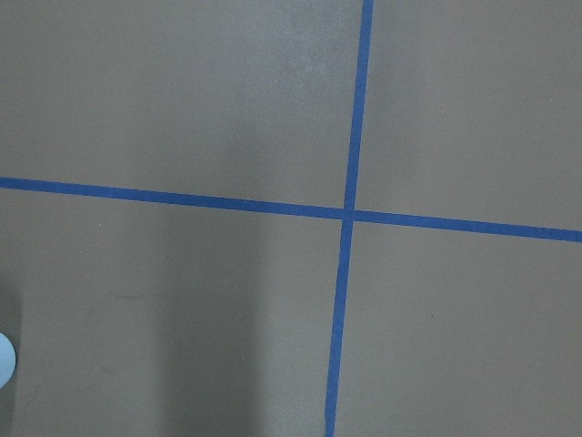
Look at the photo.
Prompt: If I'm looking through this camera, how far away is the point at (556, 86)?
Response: Depth: 15.3 in.

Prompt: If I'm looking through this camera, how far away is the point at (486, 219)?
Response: Depth: 15.1 in.

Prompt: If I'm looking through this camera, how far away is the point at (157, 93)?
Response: Depth: 15.5 in.

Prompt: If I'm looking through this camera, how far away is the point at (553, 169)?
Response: Depth: 15.2 in.

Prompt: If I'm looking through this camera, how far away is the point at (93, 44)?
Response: Depth: 15.6 in.

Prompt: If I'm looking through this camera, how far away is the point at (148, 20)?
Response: Depth: 15.6 in.

